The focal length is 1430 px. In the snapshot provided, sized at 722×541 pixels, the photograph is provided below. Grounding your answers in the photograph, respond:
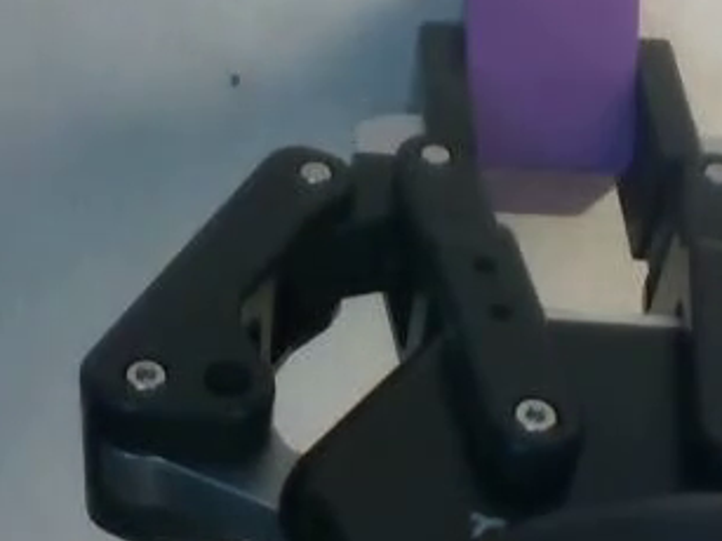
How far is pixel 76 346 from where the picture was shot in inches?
12.36

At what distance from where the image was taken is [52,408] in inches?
12.78

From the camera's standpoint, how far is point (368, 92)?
27.7 cm

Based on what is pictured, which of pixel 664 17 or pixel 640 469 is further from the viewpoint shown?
pixel 664 17

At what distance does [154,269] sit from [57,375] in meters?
0.038

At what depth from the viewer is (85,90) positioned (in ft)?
0.904

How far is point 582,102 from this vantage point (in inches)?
9.23

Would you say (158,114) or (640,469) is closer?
(640,469)

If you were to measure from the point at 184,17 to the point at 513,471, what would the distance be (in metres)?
0.154

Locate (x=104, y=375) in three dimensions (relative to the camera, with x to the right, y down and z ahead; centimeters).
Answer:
(-2.8, 1.1, 15.5)

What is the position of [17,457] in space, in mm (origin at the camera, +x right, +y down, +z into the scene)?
(-81, 44, 333)

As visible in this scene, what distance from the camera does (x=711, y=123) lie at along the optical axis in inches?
11.14

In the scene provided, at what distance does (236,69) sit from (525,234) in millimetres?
70

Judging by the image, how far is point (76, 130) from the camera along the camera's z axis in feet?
0.921

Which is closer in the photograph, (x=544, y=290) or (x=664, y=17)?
(x=664, y=17)

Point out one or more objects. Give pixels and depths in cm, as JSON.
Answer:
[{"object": "purple block", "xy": [553, 48], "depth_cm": 23.6}]

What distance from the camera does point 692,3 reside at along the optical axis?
10.54 inches
